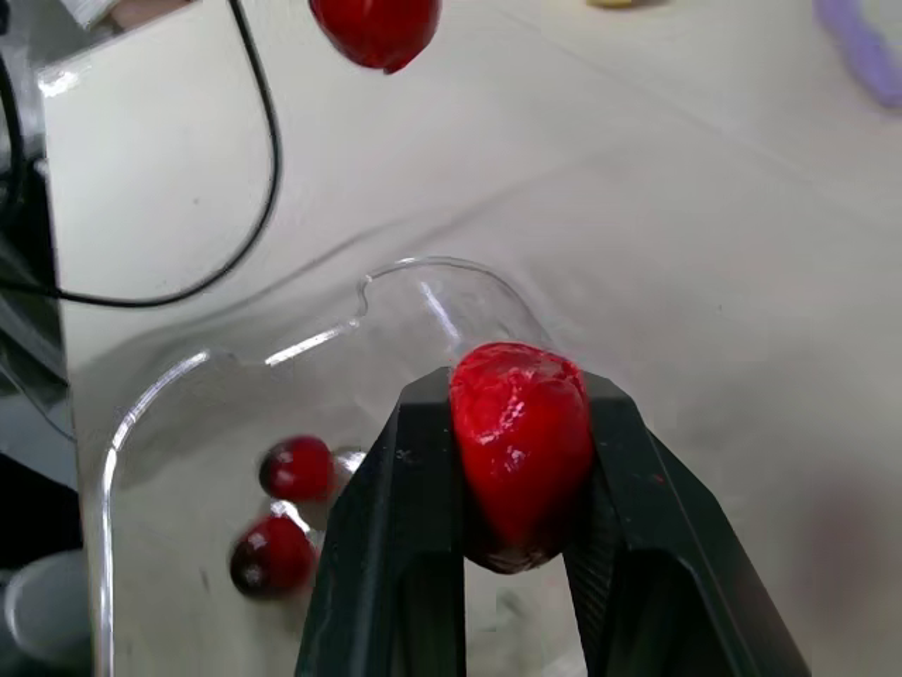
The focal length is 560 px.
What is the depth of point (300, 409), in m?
0.261
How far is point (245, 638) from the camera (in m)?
0.207
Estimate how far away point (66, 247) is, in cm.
39.6
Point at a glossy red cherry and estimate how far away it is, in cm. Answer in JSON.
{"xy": [274, 557], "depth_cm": 20.0}
